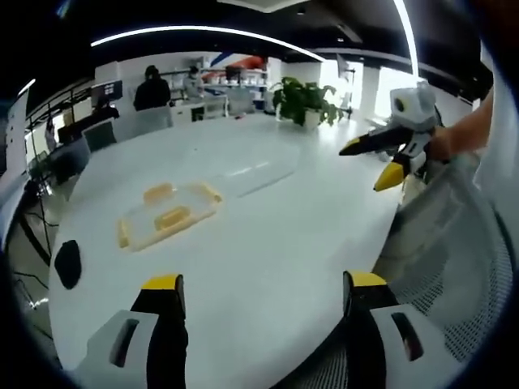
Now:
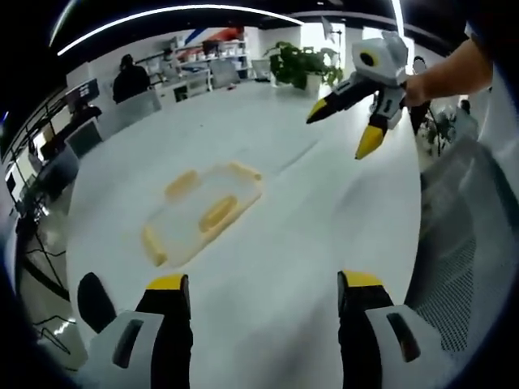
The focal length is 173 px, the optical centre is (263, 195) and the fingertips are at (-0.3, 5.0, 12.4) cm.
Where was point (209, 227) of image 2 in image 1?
[163, 227]
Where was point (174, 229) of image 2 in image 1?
[141, 225]
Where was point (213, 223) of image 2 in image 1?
[166, 224]
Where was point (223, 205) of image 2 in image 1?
[176, 212]
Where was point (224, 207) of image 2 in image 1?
[176, 214]
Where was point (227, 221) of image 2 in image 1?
[180, 227]
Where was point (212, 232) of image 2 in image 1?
[165, 231]
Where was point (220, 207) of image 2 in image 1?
[173, 213]
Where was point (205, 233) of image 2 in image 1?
[159, 231]
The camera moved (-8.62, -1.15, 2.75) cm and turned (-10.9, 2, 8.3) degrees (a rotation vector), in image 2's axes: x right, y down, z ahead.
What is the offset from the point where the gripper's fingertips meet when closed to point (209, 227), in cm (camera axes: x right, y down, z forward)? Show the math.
Same point in image 1: (163, 227)
Lens distortion: too large to triangulate
Estimated depth ≈ 19.1 cm
Right of the camera ≈ -6.3 cm
Down from the camera ≈ 3.7 cm
From the fingertips = (right, down, depth) - fingertips = (-6.3, 3.7, 19.1) - (-0.3, 5.0, 12.4) = (-6.0, -1.3, 6.7) cm
Between the fingers? no
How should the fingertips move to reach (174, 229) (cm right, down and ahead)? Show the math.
Same point in image 1: (141, 225)
Lens distortion: too large to triangulate
Estimated depth ≈ 21.1 cm
Right of the camera ≈ -12.2 cm
Down from the camera ≈ 4.7 cm
From the fingertips = (right, down, depth) - fingertips = (-12.2, 4.7, 21.1) - (-0.3, 5.0, 12.4) = (-11.9, -0.3, 8.7) cm
Between the fingers? no
